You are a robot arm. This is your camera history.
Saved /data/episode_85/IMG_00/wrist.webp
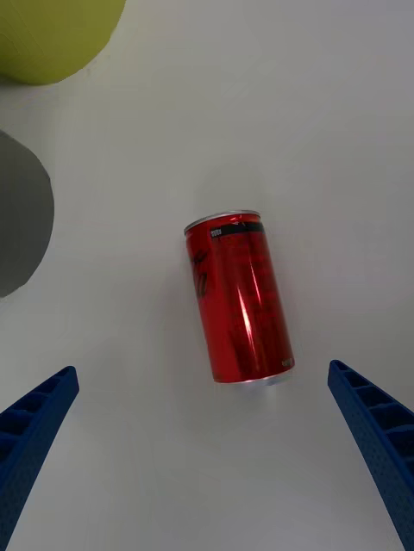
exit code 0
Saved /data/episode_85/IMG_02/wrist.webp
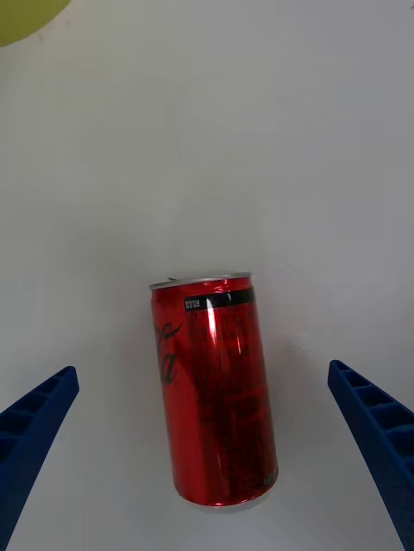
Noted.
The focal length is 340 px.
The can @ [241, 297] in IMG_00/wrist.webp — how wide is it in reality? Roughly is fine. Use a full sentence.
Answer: Edge to edge, the can @ [241, 297] in IMG_00/wrist.webp spans 5 centimetres.
